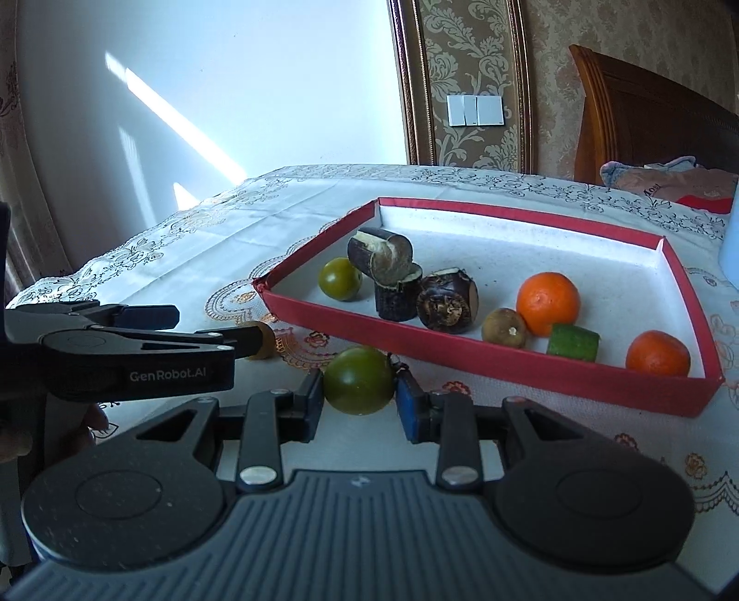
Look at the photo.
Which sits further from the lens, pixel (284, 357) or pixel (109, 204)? pixel (109, 204)
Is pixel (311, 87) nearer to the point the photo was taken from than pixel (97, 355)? no
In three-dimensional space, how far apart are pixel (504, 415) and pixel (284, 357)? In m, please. 0.172 m
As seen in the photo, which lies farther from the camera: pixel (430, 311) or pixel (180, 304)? pixel (180, 304)
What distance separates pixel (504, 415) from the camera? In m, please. 0.081 m
